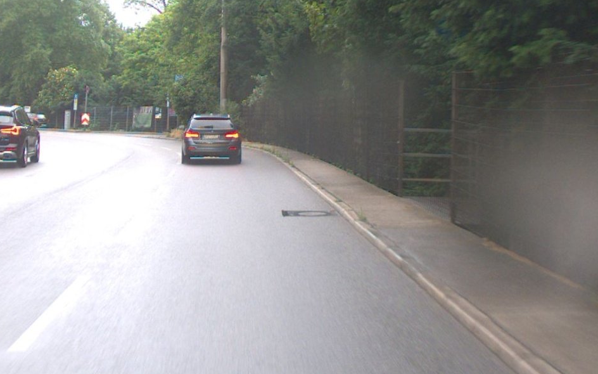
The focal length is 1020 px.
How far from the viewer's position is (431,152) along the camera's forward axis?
17745 mm

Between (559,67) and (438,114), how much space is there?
9.47 metres

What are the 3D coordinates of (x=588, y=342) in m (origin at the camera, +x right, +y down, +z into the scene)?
(1.83, 0.93, 6.64)

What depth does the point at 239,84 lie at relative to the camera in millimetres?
53362

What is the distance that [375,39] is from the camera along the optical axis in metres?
19.2

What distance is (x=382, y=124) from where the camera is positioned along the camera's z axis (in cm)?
1960

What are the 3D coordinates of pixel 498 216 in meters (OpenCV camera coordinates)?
(2.20, 0.30, 11.45)

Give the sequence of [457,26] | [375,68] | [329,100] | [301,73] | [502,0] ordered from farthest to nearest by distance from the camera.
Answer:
[301,73] → [329,100] → [375,68] → [457,26] → [502,0]

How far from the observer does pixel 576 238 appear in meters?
8.86

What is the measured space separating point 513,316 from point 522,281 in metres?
1.54

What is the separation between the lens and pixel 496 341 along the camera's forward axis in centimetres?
694

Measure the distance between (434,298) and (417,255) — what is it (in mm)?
1805

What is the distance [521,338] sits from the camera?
6728 mm

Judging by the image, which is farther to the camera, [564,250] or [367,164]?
[367,164]

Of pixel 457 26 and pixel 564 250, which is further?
pixel 457 26

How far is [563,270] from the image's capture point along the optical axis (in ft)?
30.6

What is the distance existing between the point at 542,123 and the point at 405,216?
424 centimetres

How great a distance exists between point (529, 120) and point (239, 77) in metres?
45.9

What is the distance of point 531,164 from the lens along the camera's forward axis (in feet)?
38.0

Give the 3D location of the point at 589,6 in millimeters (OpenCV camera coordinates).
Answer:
(2830, -1678, 10005)

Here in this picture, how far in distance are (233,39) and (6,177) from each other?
3007 centimetres

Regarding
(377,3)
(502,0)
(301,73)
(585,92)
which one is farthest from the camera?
(301,73)

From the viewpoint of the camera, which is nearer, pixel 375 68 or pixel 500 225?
pixel 500 225
